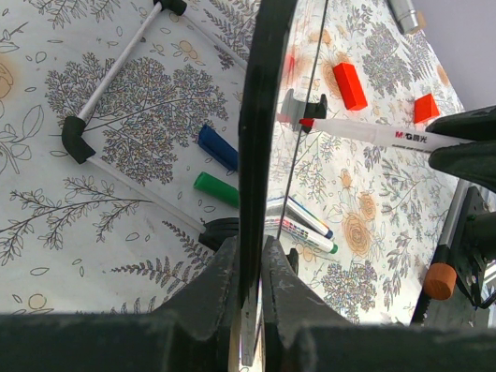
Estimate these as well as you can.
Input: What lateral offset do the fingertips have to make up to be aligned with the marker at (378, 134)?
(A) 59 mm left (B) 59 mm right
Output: (B) 59 mm right
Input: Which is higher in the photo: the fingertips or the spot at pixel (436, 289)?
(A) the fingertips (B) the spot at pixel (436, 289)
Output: (A) the fingertips
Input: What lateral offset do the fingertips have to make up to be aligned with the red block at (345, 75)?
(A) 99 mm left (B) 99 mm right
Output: (B) 99 mm right
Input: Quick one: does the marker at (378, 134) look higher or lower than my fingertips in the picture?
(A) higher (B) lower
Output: (A) higher
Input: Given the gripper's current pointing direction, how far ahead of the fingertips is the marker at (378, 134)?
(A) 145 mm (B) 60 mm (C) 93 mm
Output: (B) 60 mm
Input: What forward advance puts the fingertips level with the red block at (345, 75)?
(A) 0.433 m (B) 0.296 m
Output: (B) 0.296 m
